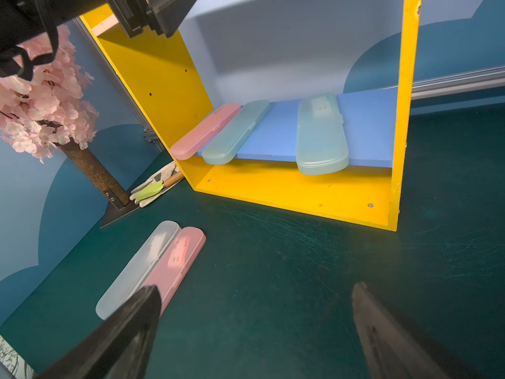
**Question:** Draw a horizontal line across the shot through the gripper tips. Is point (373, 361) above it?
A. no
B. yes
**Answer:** A.

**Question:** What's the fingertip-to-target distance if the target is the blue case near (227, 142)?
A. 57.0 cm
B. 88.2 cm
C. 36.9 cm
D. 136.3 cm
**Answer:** C.

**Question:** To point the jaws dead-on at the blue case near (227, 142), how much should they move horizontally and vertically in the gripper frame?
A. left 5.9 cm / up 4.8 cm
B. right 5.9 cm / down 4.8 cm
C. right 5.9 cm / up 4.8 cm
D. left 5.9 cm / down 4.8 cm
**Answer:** D.

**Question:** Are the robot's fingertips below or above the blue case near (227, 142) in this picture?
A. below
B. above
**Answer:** A.

